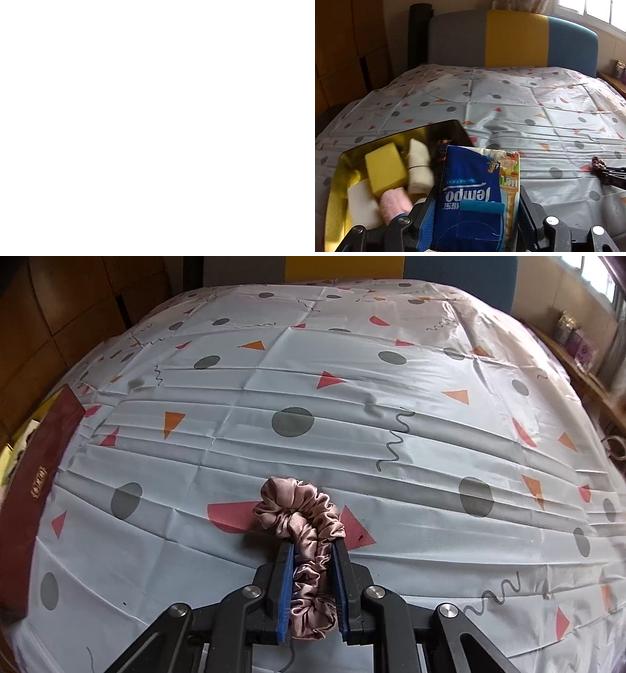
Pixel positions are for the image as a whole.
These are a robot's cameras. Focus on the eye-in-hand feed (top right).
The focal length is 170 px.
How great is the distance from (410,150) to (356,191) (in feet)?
0.433

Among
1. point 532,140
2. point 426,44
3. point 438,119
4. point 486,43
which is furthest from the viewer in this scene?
point 426,44

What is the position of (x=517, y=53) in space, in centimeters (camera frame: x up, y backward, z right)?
(43.2, -88.0, 27.1)

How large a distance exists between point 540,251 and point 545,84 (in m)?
0.709

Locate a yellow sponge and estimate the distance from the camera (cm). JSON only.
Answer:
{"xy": [384, 169], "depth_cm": 25.2}

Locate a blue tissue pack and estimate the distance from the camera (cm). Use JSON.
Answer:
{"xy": [473, 199], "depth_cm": 8.8}

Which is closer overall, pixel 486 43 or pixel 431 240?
pixel 431 240

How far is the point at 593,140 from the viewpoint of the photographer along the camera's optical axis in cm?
36.0

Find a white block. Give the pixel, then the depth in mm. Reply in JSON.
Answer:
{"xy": [362, 207], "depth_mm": 206}

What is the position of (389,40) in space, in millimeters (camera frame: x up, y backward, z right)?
(779, -1192, -715)

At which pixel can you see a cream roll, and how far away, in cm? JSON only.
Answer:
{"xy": [418, 167], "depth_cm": 25.3}

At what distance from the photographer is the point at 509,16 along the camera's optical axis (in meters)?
0.811

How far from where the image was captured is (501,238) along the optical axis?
74 millimetres

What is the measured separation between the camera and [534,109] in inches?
18.71

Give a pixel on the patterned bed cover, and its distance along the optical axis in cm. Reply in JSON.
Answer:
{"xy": [534, 108], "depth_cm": 48.2}

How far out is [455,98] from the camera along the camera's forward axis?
20.59 inches

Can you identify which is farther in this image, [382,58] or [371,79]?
[382,58]

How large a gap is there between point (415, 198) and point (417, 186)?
0.023 m

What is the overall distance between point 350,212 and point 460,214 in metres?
0.246

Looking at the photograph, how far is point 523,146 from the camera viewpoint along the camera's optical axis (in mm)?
339

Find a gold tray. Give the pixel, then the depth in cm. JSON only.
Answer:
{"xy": [338, 172], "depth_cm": 23.5}

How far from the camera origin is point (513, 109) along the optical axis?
1.552ft

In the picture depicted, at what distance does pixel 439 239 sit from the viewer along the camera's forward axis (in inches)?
2.98
